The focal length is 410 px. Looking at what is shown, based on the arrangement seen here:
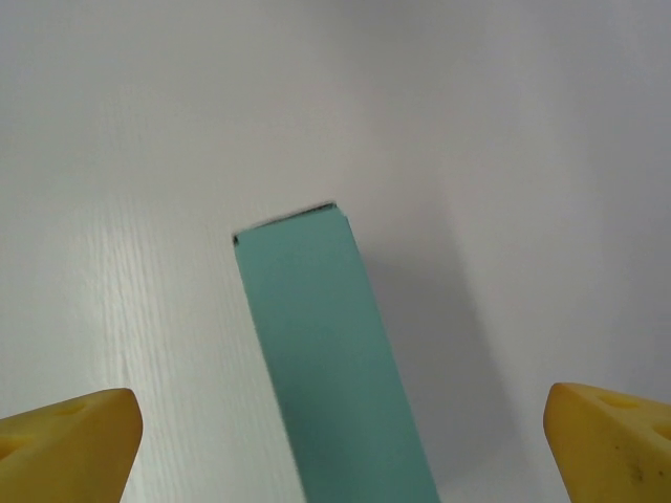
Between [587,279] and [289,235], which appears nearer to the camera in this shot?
[289,235]

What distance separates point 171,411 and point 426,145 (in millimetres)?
220

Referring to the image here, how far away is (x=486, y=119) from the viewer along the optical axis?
10.50 inches

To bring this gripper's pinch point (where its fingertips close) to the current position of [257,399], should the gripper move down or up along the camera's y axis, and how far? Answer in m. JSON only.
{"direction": "down", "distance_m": 0.049}

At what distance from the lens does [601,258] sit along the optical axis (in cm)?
25.1

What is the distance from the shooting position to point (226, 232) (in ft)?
0.814

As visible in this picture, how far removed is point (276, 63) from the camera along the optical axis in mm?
271

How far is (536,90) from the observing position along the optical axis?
27.2 cm

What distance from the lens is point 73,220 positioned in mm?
247

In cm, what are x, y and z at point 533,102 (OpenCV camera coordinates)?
(12.9, -9.9, 27.0)

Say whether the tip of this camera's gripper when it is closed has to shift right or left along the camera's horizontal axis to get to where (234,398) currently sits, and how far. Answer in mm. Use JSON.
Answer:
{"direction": "left", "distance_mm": 60}

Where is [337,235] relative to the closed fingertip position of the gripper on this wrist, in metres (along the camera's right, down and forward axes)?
(-0.001, -0.040, 0.033)

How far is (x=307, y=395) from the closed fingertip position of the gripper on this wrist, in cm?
2.6

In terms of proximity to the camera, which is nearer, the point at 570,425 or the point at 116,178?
the point at 570,425

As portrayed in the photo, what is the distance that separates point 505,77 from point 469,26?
0.044 m

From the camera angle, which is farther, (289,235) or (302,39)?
(302,39)

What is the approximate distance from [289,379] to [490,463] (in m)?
0.168

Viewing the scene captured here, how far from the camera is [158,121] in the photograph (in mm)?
261

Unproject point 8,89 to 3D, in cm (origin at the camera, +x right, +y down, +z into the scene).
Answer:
(-21.3, -10.4, 26.3)

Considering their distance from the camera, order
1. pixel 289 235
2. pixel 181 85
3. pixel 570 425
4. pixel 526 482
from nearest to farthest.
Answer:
pixel 570 425 → pixel 289 235 → pixel 526 482 → pixel 181 85

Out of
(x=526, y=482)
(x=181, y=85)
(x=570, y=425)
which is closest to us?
(x=570, y=425)

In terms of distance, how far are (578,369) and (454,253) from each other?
0.098m

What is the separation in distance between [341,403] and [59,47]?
0.300 meters

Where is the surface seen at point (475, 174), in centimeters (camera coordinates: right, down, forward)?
(8.7, -4.8, 25.9)

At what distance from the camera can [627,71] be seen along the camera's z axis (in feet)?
0.905

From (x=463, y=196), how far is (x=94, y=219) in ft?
0.747

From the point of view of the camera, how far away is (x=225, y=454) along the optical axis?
0.224m
